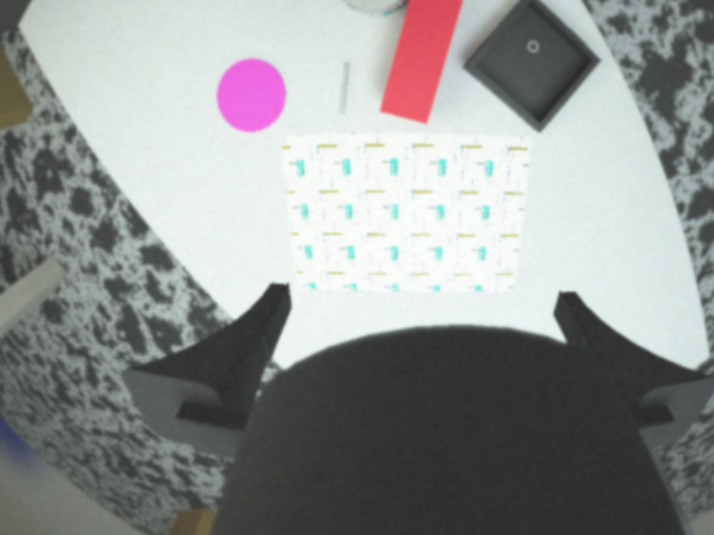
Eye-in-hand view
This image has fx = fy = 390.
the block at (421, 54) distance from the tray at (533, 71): 0.14m
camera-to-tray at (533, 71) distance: 0.37m
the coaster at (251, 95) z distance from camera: 0.42m
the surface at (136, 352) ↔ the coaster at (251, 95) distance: 1.58m
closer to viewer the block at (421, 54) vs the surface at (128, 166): The block at (421, 54)
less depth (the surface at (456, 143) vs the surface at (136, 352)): The surface at (456, 143)
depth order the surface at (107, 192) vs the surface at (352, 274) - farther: The surface at (107, 192)
